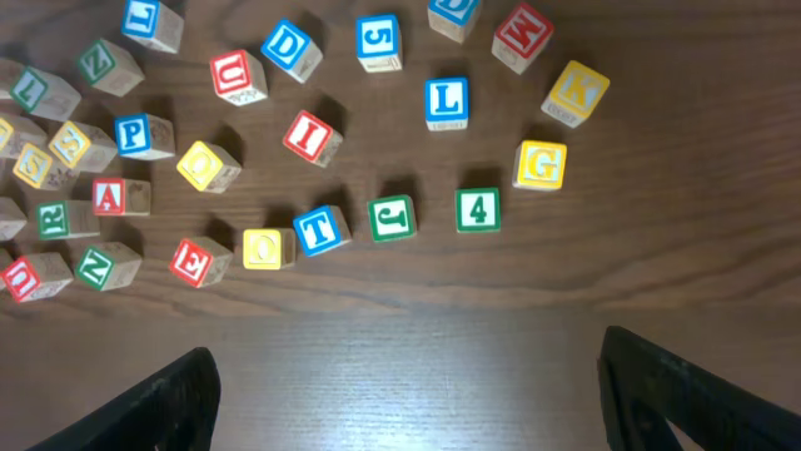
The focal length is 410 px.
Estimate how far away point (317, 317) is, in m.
0.334
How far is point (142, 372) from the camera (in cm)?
35.8
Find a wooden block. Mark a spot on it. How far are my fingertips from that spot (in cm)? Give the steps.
Where the fingertips would meet: pixel (395, 372), depth ≈ 9.5 cm
Wooden block: pixel (107, 63), depth ≈ 32.7 cm
Ahead = object depth − fingertip depth = 32.7 − 9.5 = 23.2 cm
Right of the fingertips ≈ -23.5 cm
Down from the fingertips ≈ -16.5 cm
Total distance = √(ahead² + right² + down²) = √(23.2² + (-23.5)² + (-16.5)²) = 36.9 cm
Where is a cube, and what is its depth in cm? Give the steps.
Pixel: (582, 85)
Edge pixels: (556, 82), (595, 107)
Apparent size = √((595 − 556)² + (107 − 82)²) = 46 px
Actual size ≈ 3.1 cm
Distance from the camera = focal length × actual size / apparent size = 410 × 3.1 / 46 = 27.6 cm
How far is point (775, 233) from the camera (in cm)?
28.6
